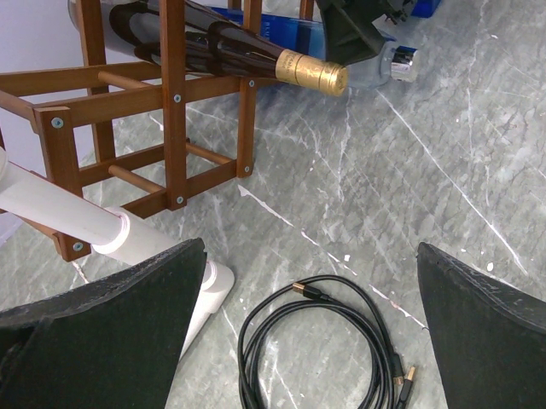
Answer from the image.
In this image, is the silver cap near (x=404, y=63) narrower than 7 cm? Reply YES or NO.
YES.
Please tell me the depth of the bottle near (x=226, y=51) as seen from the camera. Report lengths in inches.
It's about 14.2 in away.
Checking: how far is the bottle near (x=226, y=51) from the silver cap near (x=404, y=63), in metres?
Just about 0.186 m.
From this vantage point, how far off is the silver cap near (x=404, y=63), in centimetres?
Roughly 39.6 cm from the viewpoint.
